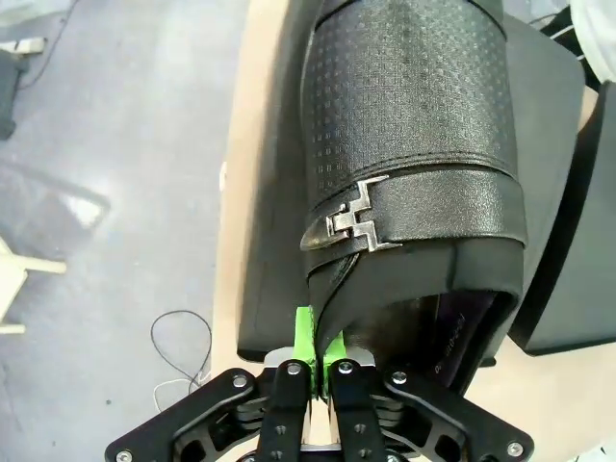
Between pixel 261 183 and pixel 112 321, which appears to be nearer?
pixel 261 183

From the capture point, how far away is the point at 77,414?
1.09 meters

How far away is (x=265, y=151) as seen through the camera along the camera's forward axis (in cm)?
17.8

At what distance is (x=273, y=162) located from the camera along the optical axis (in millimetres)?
178

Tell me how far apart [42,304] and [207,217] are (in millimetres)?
765

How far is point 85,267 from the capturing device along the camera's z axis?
1046 mm

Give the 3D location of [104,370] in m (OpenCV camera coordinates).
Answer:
(-0.770, 0.512, 1.089)

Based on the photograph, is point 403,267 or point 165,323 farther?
point 165,323

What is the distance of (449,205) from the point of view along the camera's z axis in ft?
0.31

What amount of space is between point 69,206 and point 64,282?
280mm

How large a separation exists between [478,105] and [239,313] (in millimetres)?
179

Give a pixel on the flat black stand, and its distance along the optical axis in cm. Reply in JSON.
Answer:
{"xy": [273, 289], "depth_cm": 20.5}

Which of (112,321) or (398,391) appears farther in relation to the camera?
(112,321)

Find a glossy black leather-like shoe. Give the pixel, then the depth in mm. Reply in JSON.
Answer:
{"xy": [409, 125], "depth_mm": 99}

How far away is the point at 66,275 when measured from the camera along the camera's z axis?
104.1cm

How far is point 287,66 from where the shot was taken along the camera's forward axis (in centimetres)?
16.3

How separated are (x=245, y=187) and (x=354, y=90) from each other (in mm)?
164

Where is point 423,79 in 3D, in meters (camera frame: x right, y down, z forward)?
(0.036, -0.049, 0.099)

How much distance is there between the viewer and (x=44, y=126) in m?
0.97
